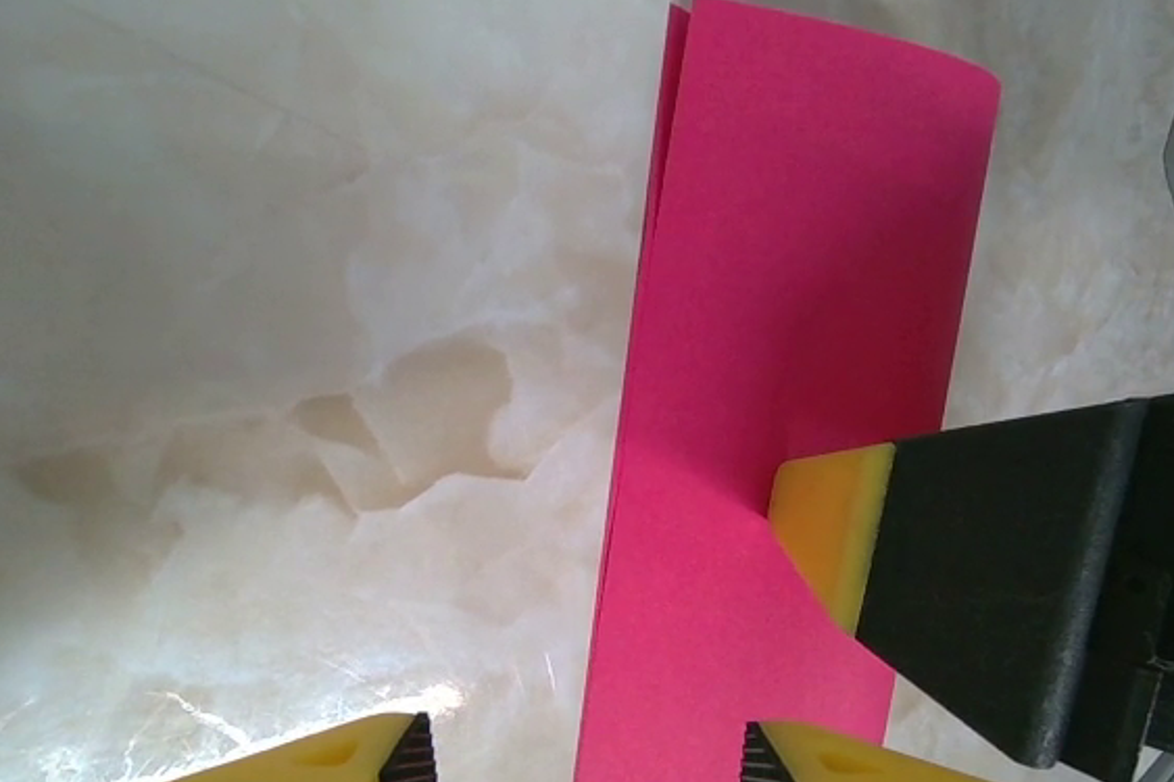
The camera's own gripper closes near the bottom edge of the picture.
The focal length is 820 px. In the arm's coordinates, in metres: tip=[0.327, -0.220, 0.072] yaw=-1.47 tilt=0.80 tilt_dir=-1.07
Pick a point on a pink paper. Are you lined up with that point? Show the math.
Pink paper: pixel (820, 149)
Going straight down, the gripper lands at: (349, 619)
Error right in the picture ≈ 0.105 m
Error up in the picture ≈ 0.086 m
Picture right, in the arm's axes = (cos(yaw), sin(yaw)) = (cos(-1.47), sin(-1.47)) = (0.101, -0.995)
Picture up, in the arm's axes = (-sin(yaw), cos(yaw)) = (0.995, 0.101)
Move = error right · picture right + error up · picture up = 0.105 · (0.101, -0.995) + 0.086 · (0.995, 0.101) = (0.096, -0.096) m
Target = tip + move = (0.327, -0.220) + (0.096, -0.096) = (0.423, -0.316) m
Distance to move = √(0.096² + (-0.096)²) = 0.136 m
Lined up (within 0.02 m)? 0.136 ≥ 0.02, so no
